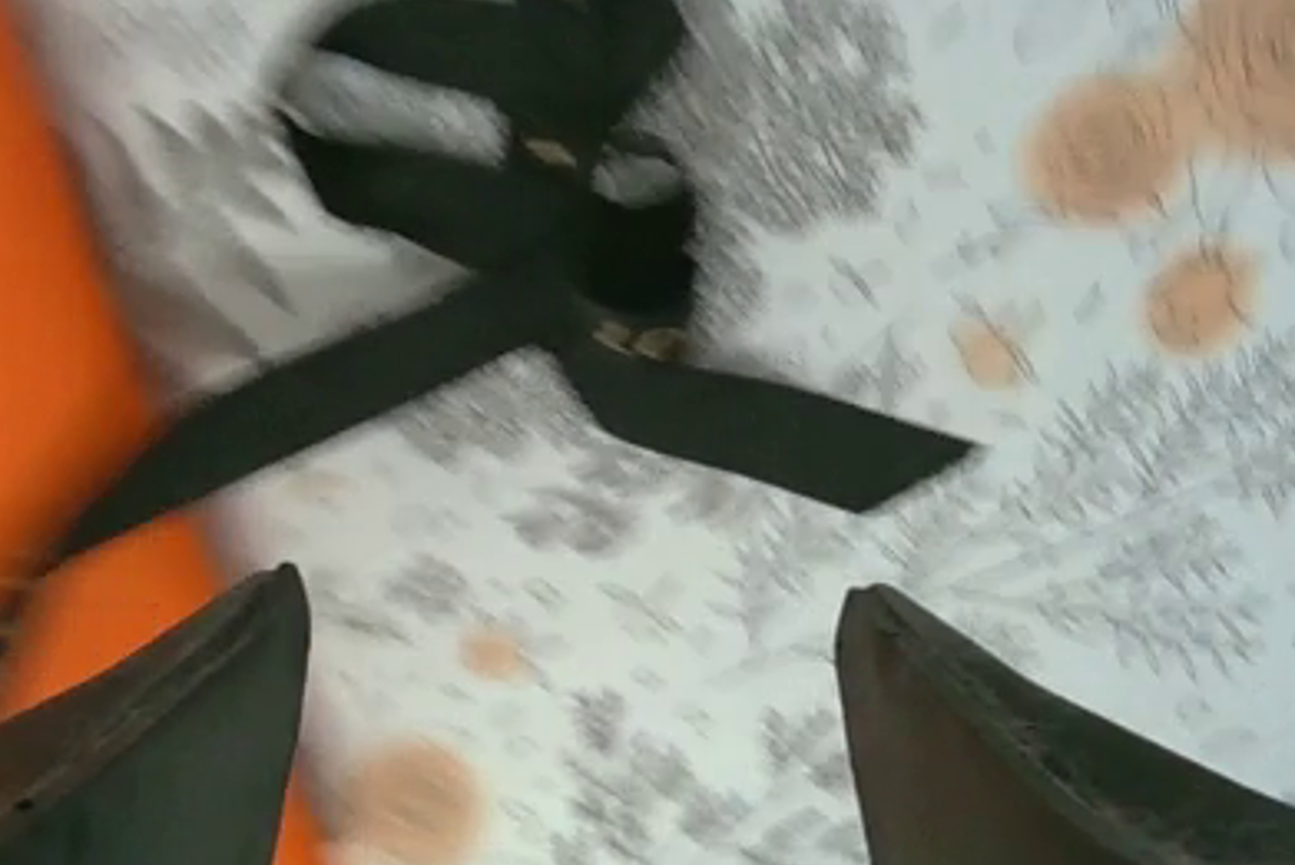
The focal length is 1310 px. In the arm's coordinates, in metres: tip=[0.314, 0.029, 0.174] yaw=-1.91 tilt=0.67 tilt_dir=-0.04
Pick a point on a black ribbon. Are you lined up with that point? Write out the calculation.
Black ribbon: pixel (581, 270)
Where the gripper would land if lowered vertically: (735, 359)
Error right in the picture ~ -0.036 m
Error up in the picture ~ 0.020 m
Picture right, in the arm's axes = (cos(yaw), sin(yaw)) = (cos(-1.91), sin(-1.91)) = (-0.333, -0.943)
Picture up, in the arm's axes = (-sin(yaw), cos(yaw)) = (0.943, -0.333)
Move = error right * picture right + error up * picture up = -0.036 * (-0.333, -0.943) + 0.020 * (0.943, -0.333) = (0.031, 0.027) m
Target = tip + move = (0.314, 0.029) + (0.031, 0.027) = (0.345, 0.056) m
Length of the move = sqrt(0.031**2 + 0.027**2) = 0.041 m
Lined up (within 0.02 m)? 0.041 >= 0.02, so no
